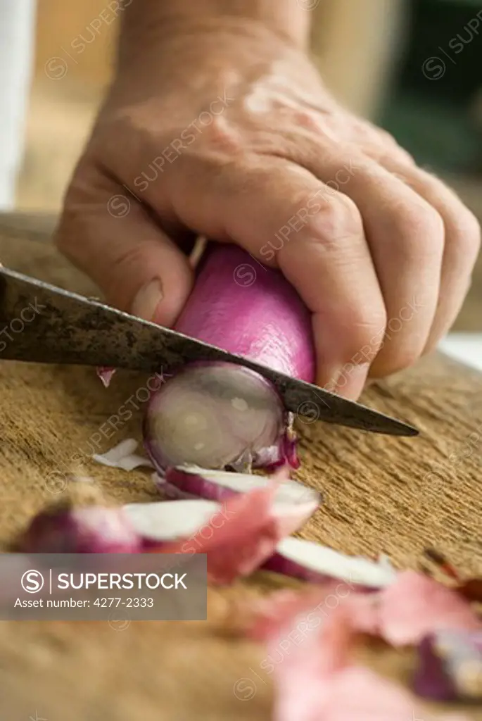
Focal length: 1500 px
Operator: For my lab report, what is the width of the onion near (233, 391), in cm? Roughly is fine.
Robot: 4
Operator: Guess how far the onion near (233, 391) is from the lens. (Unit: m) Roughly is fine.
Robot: 0.41
